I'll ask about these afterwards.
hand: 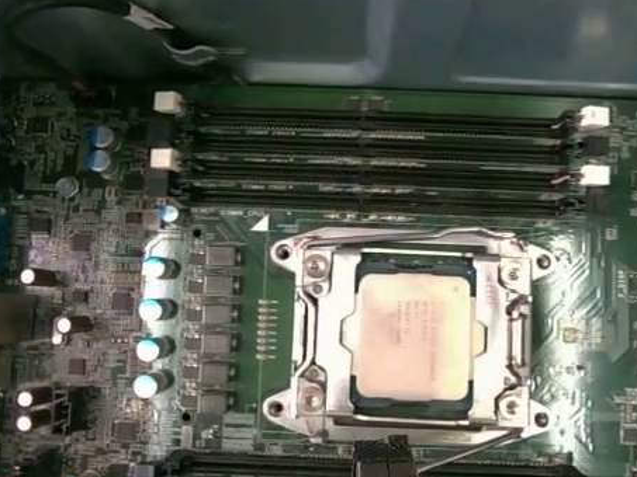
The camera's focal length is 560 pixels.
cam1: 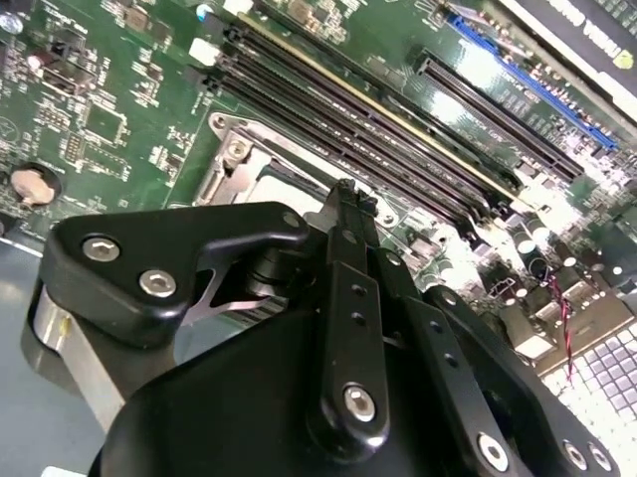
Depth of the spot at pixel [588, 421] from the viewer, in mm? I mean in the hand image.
191
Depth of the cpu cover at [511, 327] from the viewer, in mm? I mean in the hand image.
190
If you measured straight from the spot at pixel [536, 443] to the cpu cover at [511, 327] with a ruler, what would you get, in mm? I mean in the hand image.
43
